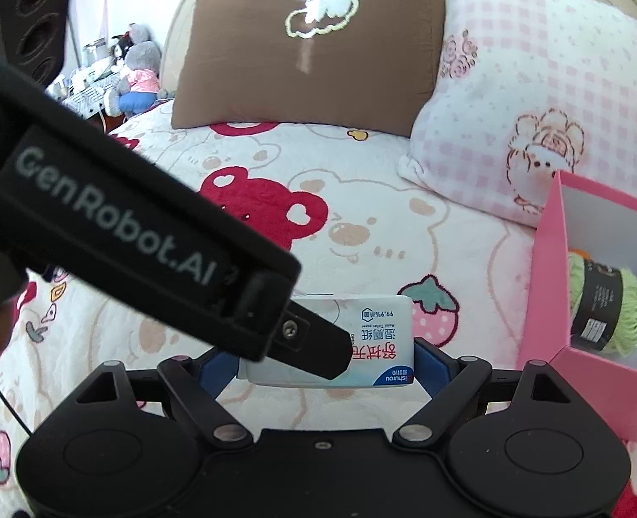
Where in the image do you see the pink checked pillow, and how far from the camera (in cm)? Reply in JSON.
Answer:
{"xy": [535, 86], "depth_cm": 27.3}

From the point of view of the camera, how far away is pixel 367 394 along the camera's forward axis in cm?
23.0

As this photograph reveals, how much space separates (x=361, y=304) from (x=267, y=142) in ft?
1.59

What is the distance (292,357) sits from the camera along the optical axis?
0.292ft

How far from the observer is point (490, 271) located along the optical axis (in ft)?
0.96

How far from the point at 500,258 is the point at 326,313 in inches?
10.28

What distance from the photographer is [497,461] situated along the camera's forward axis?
0.04m

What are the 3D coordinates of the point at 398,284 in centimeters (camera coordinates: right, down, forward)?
(7.9, 2.5, 30.4)

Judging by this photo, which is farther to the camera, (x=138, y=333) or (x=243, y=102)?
(x=243, y=102)

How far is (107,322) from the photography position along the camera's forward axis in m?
0.30

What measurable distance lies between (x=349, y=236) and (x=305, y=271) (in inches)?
2.71

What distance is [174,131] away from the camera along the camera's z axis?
675 millimetres

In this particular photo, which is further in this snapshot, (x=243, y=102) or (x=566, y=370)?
(x=243, y=102)

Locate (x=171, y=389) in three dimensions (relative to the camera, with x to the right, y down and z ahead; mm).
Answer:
(-38, 34, 70)

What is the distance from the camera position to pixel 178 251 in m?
0.04

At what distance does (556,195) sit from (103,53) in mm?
1833

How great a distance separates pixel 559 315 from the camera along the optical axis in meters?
0.15

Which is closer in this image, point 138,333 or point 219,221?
point 219,221
